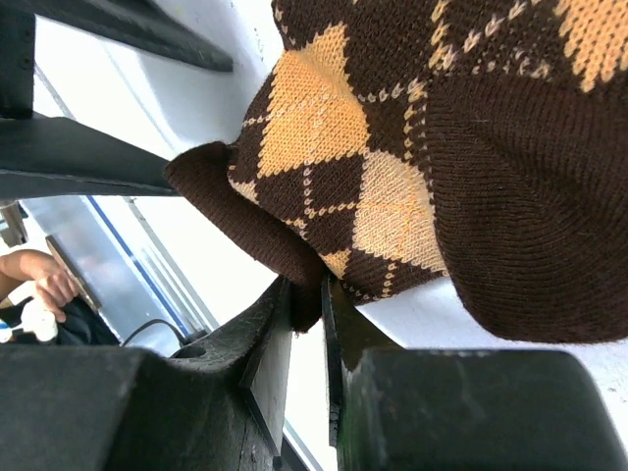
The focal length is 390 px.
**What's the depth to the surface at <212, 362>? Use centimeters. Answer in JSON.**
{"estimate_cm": 6.7}

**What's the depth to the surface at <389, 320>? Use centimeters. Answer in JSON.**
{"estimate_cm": 14.3}

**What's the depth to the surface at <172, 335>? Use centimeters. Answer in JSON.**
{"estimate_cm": 36.7}

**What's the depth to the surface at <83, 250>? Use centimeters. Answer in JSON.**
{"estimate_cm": 49.4}

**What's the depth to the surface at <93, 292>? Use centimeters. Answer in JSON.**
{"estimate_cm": 62.2}

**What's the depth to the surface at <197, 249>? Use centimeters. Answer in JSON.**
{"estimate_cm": 23.7}

